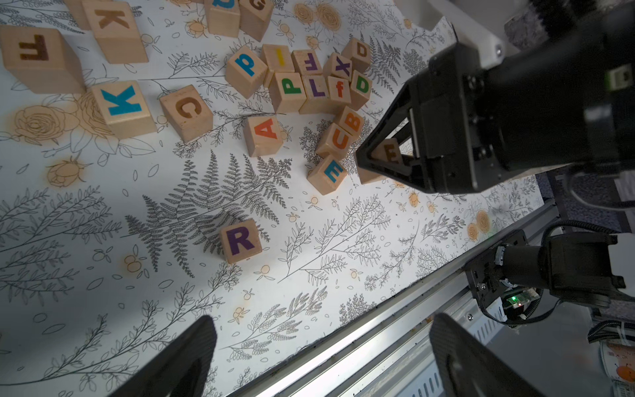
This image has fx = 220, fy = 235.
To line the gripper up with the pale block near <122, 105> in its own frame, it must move 7.0 cm up.
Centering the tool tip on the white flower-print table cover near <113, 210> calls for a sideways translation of 16.8 cm left.
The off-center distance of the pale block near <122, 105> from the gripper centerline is 15.2 cm left.
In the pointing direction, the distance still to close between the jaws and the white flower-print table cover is 9.5 cm.
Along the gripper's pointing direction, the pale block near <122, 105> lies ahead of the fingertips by 12.0 cm.
